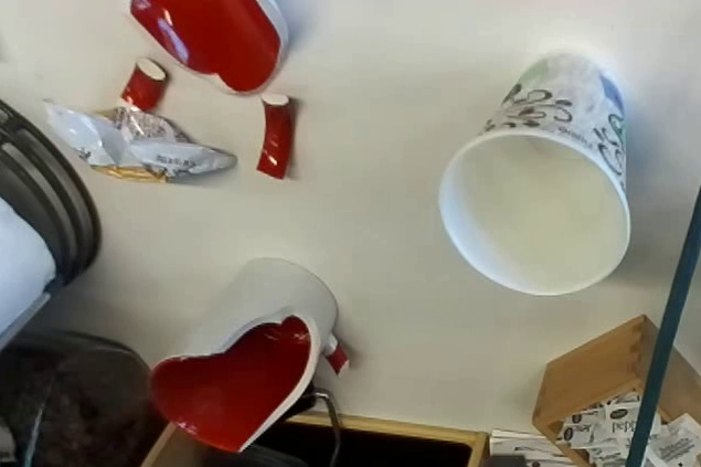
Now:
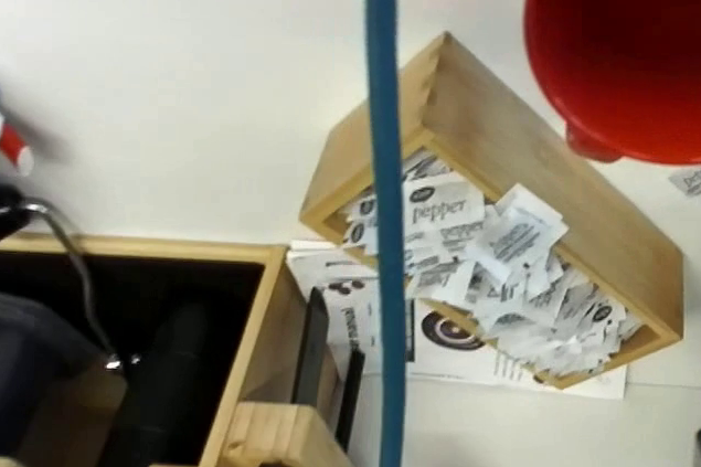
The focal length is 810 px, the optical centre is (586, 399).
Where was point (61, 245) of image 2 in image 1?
[330, 421]
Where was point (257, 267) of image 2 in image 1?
[467, 447]
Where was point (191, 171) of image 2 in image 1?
[440, 380]
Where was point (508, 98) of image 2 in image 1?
[676, 357]
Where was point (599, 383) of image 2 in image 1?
out of view
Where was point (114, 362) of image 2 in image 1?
out of view
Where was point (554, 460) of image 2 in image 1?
out of view
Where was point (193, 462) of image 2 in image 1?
out of view
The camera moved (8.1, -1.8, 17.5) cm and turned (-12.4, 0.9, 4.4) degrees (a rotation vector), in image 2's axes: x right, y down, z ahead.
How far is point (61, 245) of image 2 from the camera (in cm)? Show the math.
Same point in image 1: (330, 421)
Lens distortion: small
Without the rotation = (330, 421) rotated by (12.4, -0.9, -4.4) degrees = (308, 264)
Parallax in x = 308 - 61 = 247 px
Pixels from centre = 308 - 586 = -278 px
Depth = (focal length × move right - pixels from centre × move ahead) / parallax = (810 × 8.1 - (-278) × 17.5) / 247 = (6561 - (-4865)) / 247 = 11426 / 247 = 46.3 cm
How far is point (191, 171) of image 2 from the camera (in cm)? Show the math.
Same point in image 1: (440, 380)
Lens distortion: small
Without the rotation = (440, 380) rotated by (12.4, -0.9, -4.4) degrees = (415, 213)
Parallax in x = 415 - 191 = 224 px
Pixels from centre = 415 - 586 = -171 px
Depth = (focal length × move right - pixels from centre × move ahead) / parallax = (810 × 8.1 - (-171) × 17.5) / 224 = (6561 - (-2992.5)) / 224 = 9553.5 / 224 = 42.6 cm
